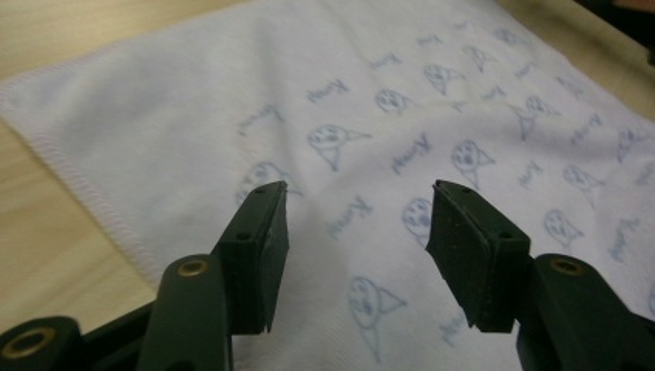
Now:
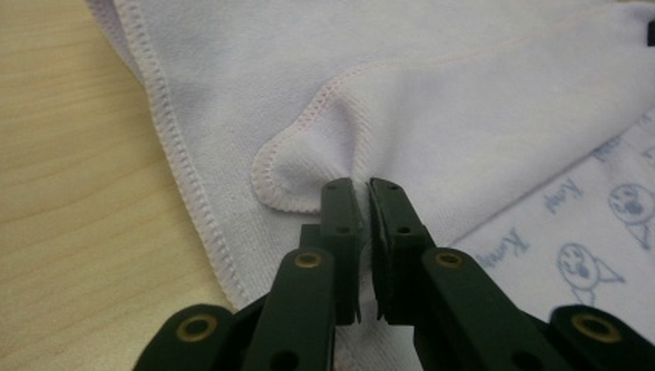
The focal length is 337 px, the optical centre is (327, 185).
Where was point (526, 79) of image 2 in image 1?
out of view
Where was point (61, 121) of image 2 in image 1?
out of view
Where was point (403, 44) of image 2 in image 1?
out of view
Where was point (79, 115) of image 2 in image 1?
out of view
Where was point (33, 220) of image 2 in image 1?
out of view
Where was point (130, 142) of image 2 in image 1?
out of view
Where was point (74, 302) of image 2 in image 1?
out of view
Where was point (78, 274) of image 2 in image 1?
out of view
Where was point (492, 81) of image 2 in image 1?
out of view
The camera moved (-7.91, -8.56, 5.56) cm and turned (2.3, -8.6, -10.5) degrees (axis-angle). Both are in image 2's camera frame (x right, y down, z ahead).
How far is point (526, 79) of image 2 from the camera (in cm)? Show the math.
Same point in image 1: out of view, so can't triangulate
Estimated depth ~ 19.2 cm
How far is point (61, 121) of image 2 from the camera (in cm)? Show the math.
Same point in image 1: out of view, so can't triangulate
Estimated depth ~ 11.4 cm
